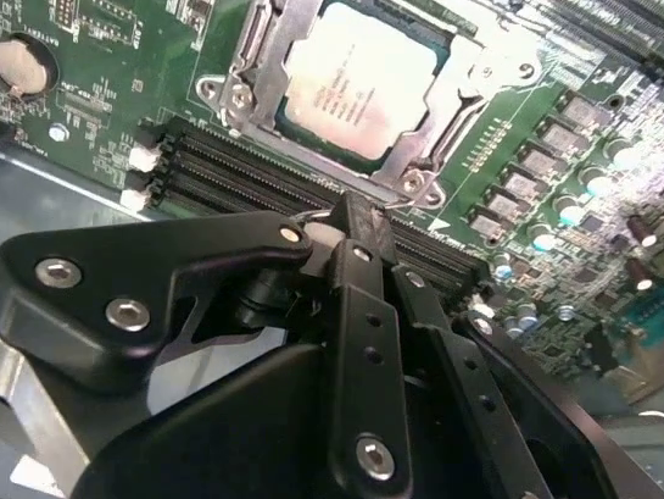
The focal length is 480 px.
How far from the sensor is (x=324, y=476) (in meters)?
0.060

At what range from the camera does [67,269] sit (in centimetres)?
7.1

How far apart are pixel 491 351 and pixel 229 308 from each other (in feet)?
0.199

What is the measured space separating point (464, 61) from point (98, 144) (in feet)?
0.486

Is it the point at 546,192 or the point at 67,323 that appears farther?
the point at 546,192

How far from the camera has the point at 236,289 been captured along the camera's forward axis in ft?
0.349

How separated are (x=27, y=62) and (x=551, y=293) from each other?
232 millimetres

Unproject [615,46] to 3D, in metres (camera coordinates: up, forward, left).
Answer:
(0.063, 0.150, -0.089)

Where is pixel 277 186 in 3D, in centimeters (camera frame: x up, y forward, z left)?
(2.6, 19.8, 2.3)

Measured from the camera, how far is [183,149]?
0.189 m

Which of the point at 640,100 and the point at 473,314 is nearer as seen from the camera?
the point at 473,314

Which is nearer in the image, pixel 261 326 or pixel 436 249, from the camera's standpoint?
pixel 261 326

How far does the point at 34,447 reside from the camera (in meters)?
0.069

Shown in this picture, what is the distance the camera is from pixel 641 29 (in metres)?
0.145

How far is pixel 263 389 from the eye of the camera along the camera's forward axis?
7.4cm

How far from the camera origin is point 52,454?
0.066 meters

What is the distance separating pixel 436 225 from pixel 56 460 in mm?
164
